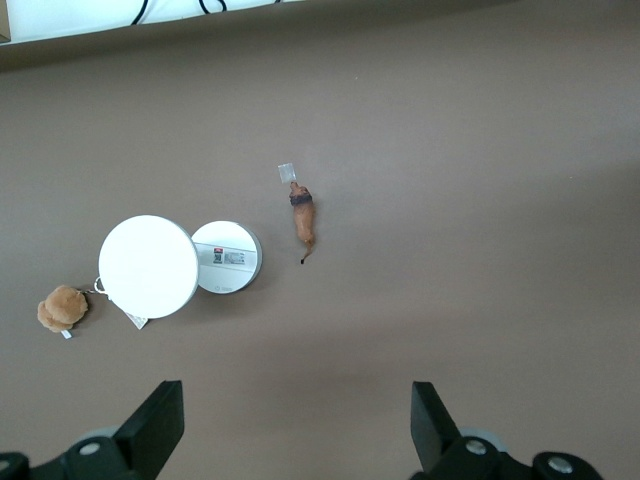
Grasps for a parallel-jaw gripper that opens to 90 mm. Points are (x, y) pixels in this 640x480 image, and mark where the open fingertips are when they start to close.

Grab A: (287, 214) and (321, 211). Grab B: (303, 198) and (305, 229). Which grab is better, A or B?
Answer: A

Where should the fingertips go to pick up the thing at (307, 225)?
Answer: [[288, 214], [319, 212]]

